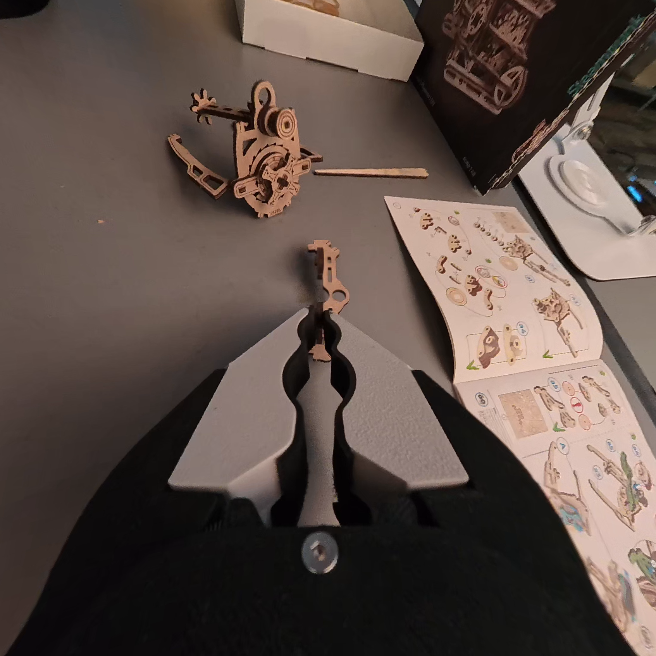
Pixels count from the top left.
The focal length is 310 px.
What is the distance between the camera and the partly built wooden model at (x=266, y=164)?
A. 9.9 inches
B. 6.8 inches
B
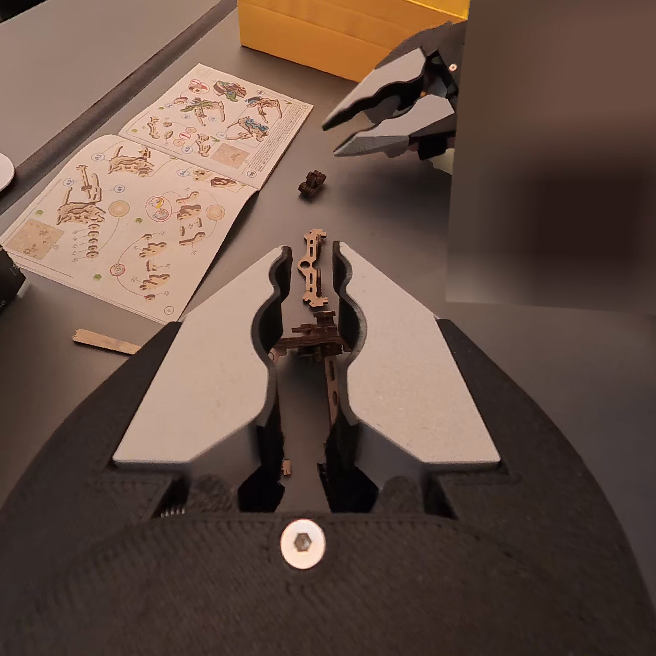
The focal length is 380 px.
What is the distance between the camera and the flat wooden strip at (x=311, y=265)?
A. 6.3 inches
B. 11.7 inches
B
